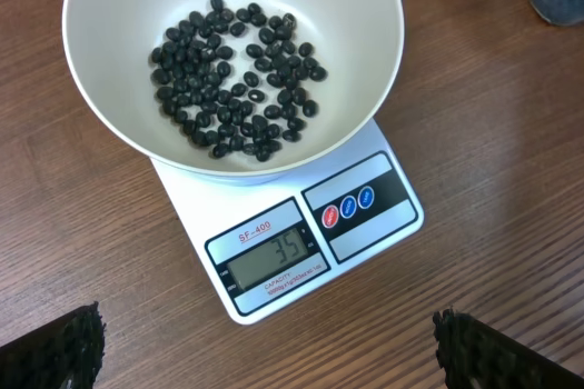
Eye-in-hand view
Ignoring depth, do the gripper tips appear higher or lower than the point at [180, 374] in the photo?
The gripper tips are higher in the photo.
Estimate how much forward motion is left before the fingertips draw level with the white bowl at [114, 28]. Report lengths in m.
0.156 metres more.
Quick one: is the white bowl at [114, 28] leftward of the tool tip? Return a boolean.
true
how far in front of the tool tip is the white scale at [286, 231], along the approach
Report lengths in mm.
The white scale at [286, 231] is 138 millimetres ahead.
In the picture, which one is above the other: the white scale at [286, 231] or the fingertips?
In the picture, the white scale at [286, 231] is above the fingertips.
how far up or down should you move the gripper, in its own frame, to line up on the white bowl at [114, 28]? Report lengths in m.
You'd move 0.071 metres up.
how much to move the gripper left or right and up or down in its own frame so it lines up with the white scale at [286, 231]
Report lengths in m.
You'd move 0.005 metres right and 0.053 metres down.
